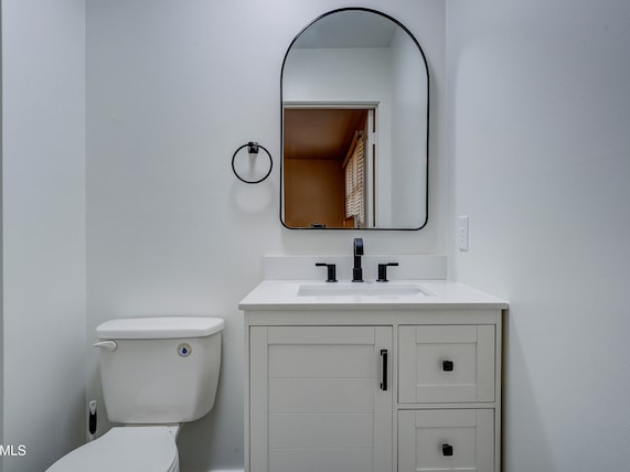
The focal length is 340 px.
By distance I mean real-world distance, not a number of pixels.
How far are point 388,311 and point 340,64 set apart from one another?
1074mm

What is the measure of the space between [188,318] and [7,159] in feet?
2.72

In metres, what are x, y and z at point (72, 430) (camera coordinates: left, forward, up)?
(1.01, 1.43, -0.81)

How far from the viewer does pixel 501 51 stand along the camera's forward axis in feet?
3.38

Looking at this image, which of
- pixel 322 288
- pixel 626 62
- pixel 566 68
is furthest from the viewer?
pixel 322 288

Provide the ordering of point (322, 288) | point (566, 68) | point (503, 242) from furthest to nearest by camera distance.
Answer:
point (322, 288)
point (503, 242)
point (566, 68)

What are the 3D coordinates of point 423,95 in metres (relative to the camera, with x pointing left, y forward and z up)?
(-0.48, 1.49, 0.62)

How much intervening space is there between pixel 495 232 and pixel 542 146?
1.06ft

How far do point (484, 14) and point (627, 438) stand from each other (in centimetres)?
124

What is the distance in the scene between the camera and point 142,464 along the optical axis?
102 cm

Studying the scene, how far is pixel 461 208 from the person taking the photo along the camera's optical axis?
1351 mm

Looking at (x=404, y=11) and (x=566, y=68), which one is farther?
(x=404, y=11)

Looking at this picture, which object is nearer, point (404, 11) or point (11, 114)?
point (11, 114)

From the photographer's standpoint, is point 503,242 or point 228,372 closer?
point 503,242

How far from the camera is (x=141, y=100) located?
1.49 m

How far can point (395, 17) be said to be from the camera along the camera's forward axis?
1502mm

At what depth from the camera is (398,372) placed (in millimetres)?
996

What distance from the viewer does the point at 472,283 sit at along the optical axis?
1252 mm

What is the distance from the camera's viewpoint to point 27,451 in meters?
1.19

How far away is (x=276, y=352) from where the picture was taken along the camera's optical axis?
1.01 metres

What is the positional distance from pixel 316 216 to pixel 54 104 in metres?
1.11

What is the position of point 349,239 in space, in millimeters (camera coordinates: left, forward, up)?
(-154, 1517, -18)

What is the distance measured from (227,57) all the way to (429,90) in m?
0.90
